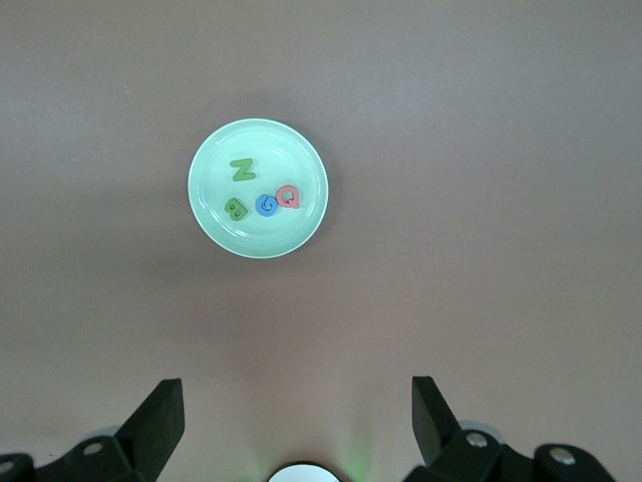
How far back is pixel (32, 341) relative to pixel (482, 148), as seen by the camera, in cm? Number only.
8.6
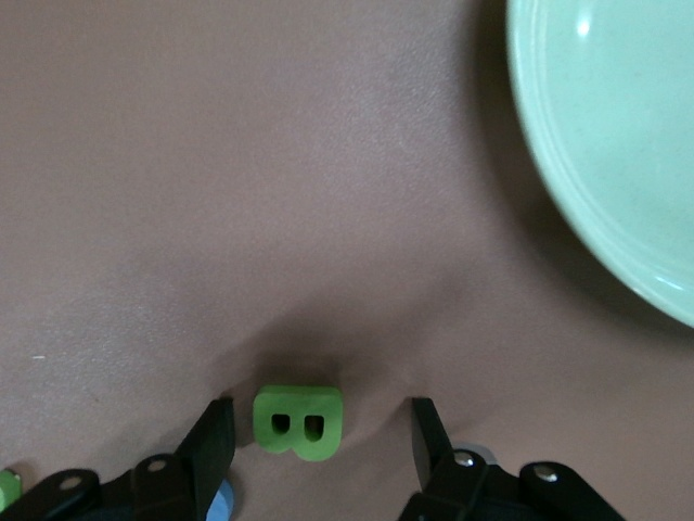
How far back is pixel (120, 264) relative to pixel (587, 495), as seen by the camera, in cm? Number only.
5.2
